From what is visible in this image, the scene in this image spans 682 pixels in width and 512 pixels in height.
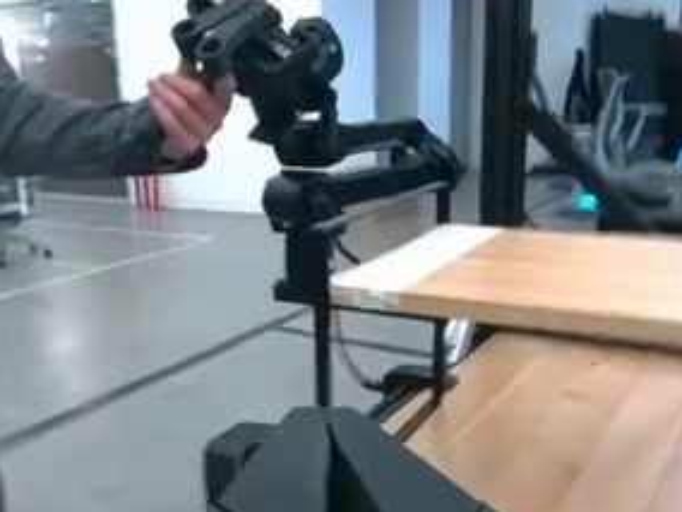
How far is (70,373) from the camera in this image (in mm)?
2956

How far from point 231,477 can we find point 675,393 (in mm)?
429

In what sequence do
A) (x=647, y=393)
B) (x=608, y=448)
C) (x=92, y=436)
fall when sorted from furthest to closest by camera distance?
(x=92, y=436) → (x=647, y=393) → (x=608, y=448)

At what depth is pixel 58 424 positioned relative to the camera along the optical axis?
2.527 meters

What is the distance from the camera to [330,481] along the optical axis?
0.085m

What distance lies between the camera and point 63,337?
3.386 meters

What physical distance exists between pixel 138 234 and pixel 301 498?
17.549ft

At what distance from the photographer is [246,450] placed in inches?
17.54

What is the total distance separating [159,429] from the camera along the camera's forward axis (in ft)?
8.314

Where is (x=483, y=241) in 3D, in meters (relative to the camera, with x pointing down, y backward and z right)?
(-0.009, -0.552, 0.096)

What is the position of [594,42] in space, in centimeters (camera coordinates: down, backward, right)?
(-128.1, -495.6, 150.8)

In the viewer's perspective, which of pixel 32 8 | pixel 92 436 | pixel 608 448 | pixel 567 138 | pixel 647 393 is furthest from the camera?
pixel 32 8

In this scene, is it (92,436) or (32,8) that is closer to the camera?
(92,436)

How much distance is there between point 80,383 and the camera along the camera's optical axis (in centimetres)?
284.5

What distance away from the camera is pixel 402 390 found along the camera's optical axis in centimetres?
68.4

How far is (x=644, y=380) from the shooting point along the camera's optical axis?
0.718 metres

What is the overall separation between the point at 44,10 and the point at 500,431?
5644 mm

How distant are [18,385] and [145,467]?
872 mm

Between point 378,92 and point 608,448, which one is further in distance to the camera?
point 378,92

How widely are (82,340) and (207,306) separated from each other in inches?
27.98

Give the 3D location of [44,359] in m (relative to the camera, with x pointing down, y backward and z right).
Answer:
(0.430, -3.107, -1.238)

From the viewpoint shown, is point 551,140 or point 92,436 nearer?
point 551,140

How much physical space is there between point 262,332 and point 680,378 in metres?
2.893
